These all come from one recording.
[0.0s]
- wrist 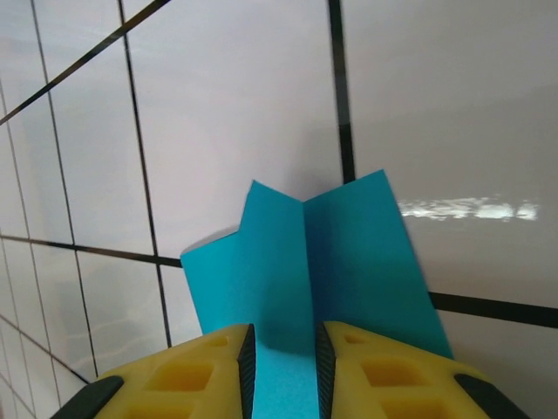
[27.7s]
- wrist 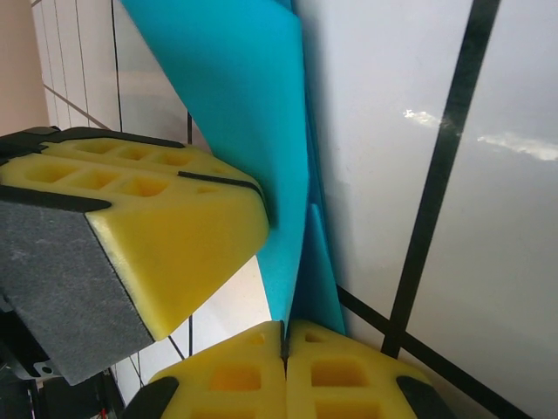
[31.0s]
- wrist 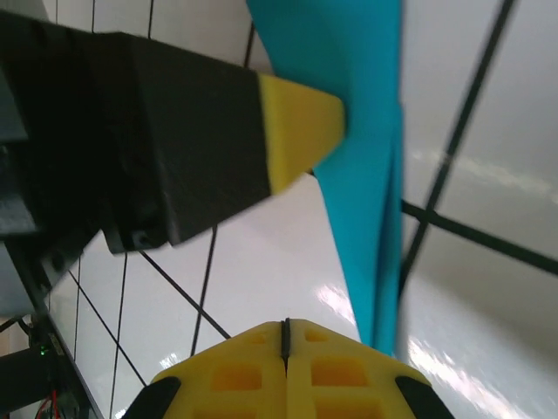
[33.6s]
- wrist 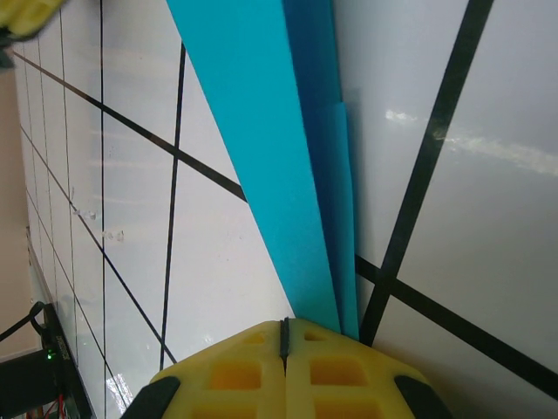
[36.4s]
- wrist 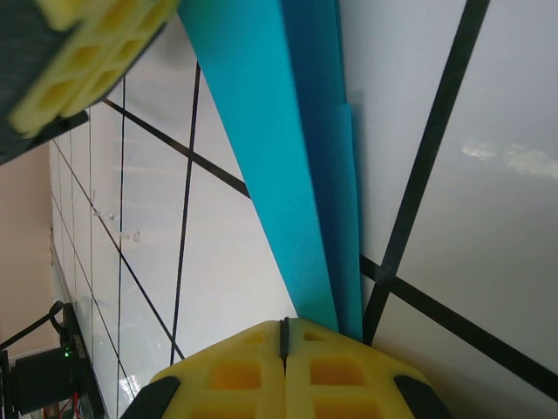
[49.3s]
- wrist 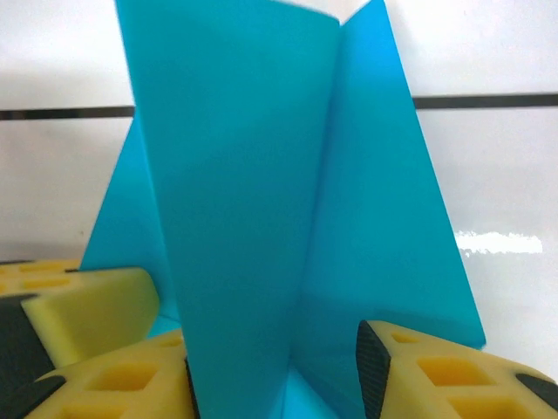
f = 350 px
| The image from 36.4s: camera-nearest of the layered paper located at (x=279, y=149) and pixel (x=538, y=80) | pixel (x=538, y=80) |
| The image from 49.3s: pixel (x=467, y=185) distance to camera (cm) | 10.0 |
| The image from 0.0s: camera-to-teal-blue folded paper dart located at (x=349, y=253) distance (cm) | 9.0 |
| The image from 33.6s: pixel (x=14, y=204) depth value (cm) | 58.4 |
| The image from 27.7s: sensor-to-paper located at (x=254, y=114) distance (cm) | 8.8 |
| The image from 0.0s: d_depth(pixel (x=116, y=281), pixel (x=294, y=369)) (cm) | 8.3 |
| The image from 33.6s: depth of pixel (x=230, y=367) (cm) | 7.1 |
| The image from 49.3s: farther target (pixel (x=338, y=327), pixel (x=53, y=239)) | pixel (x=53, y=239) |
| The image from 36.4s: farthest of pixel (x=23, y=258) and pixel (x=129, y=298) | pixel (x=23, y=258) |
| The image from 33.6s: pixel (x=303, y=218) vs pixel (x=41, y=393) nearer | pixel (x=303, y=218) |
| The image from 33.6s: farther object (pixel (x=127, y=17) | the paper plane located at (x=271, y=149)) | pixel (x=127, y=17) |
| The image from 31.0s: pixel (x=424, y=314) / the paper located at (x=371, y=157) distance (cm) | 5.5 |
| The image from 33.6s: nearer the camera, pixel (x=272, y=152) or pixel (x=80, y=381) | pixel (x=272, y=152) |
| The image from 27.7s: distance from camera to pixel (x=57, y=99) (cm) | 40.9 |
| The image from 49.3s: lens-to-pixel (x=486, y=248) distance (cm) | 10.0 |
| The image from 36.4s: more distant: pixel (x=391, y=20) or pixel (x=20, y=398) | pixel (x=20, y=398) |
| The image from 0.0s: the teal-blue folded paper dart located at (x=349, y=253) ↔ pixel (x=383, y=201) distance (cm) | 1.7 |
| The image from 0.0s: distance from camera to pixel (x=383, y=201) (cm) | 8.2 |
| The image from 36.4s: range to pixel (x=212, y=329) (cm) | 14.4 |
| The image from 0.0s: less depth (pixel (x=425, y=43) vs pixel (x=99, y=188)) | pixel (x=425, y=43) |
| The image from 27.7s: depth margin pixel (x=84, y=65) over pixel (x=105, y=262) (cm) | 19.4 |
